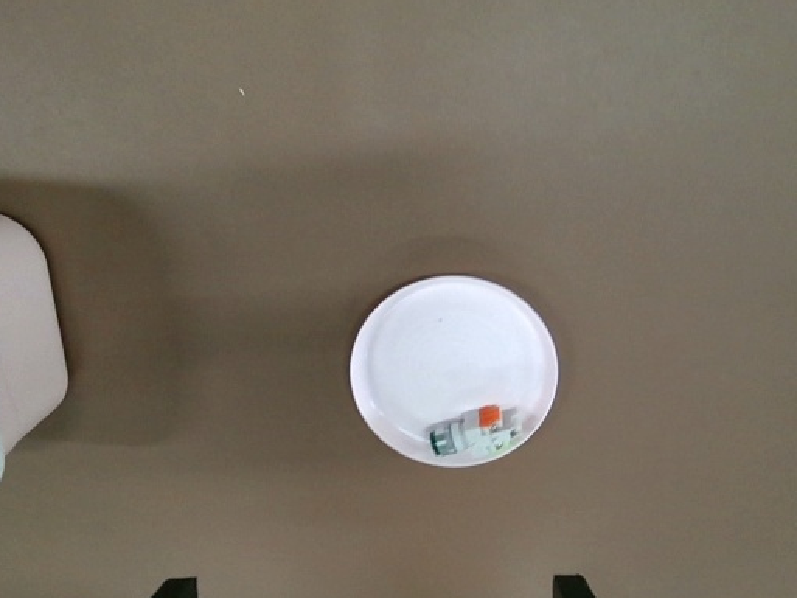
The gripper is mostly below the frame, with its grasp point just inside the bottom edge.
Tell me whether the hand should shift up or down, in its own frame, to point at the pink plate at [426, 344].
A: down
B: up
B: up
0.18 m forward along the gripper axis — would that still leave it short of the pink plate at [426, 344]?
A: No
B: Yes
B: Yes
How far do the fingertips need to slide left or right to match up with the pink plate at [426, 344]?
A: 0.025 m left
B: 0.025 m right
B: 0.025 m right
